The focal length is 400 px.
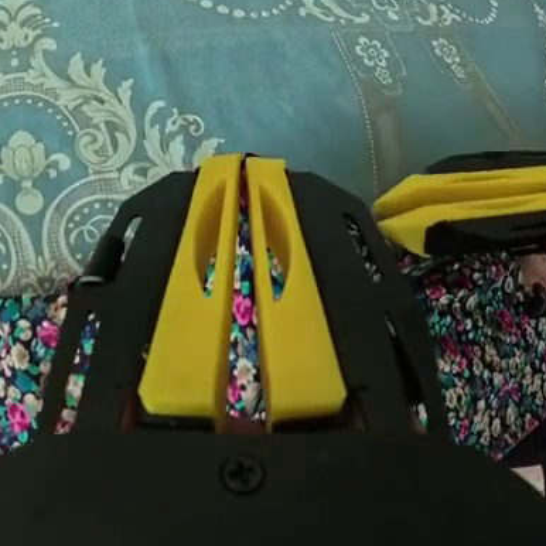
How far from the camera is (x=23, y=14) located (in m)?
0.280

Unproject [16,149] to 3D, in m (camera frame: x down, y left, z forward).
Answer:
(-0.093, 0.212, 0.274)

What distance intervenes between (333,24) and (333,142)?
15.6 centimetres

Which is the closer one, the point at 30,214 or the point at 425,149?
the point at 30,214

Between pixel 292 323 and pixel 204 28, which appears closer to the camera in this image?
pixel 292 323

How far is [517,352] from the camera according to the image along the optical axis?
1.254ft

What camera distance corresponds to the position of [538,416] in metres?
0.379

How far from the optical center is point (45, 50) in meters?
0.287

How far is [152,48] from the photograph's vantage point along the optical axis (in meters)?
0.322

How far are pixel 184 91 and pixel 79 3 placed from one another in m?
0.148

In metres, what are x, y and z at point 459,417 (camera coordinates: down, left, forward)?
(0.139, -0.169, 0.341)

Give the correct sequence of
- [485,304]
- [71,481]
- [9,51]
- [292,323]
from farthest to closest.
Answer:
1. [485,304]
2. [9,51]
3. [292,323]
4. [71,481]

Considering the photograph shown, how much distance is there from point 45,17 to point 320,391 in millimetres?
405

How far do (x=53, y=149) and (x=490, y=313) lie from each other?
440mm

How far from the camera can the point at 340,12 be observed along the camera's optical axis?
402 millimetres

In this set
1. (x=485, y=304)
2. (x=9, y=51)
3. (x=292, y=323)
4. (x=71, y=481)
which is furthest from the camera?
(x=485, y=304)

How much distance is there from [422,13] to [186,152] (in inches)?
15.83

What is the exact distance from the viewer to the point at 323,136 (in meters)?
0.371

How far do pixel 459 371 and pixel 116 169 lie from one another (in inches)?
13.94

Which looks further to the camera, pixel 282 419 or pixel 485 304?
pixel 485 304

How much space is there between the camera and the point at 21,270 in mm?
270

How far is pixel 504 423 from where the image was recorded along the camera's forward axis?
36.6 cm

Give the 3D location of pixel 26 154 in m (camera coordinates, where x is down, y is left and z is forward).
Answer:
(-0.089, 0.203, 0.277)
